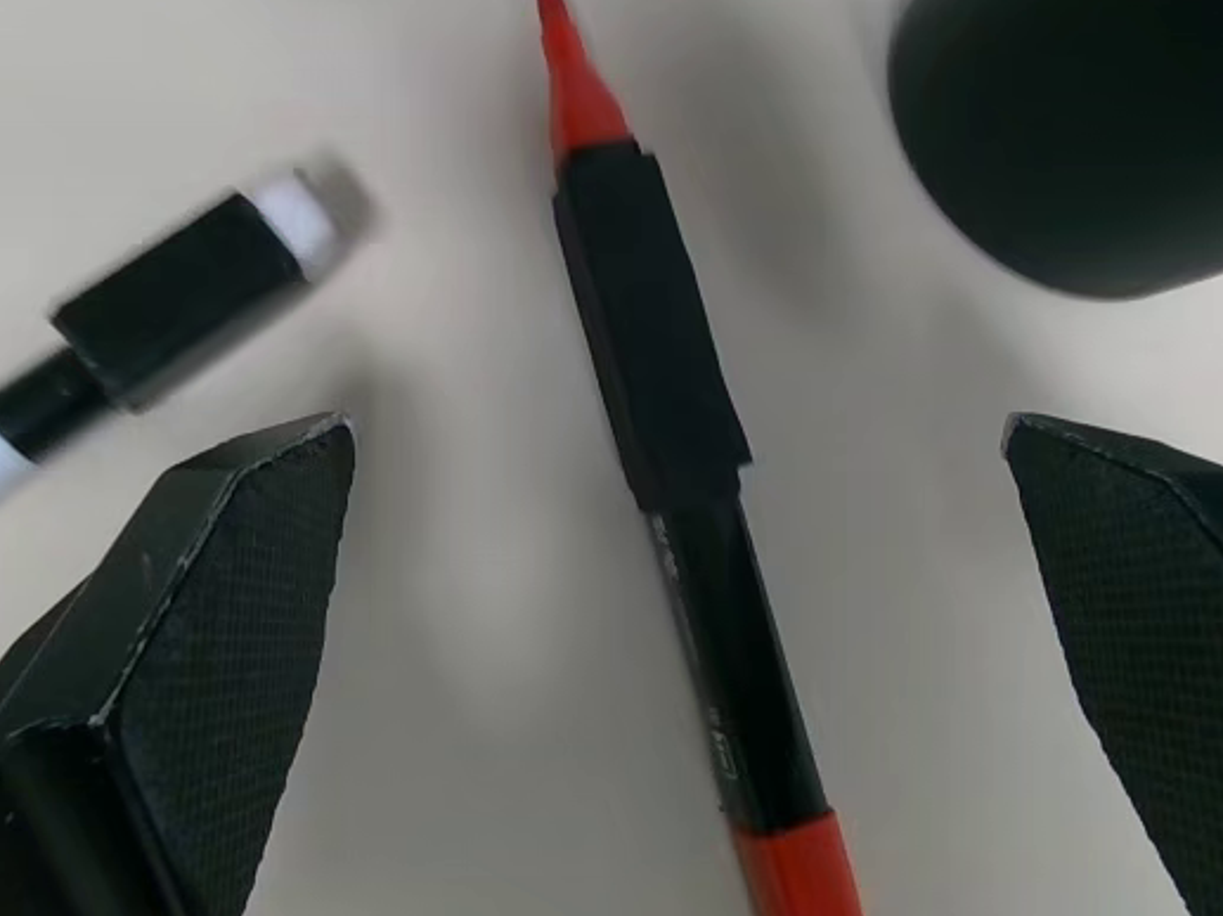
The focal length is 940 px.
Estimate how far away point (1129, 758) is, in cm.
7.9
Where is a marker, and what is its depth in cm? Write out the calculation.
Location: (682, 446)
Endpoints: (622, 467), (740, 432)
Apparent size = √((740 − 622)² + (467 − 432)²) = 123 px
True size ≈ 1.5 cm
Depth = focal length × true size ÷ apparent size = 940 × 1.5 ÷ 123 = 11.5 cm
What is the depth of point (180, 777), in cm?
6.2
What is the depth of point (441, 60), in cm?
12.6
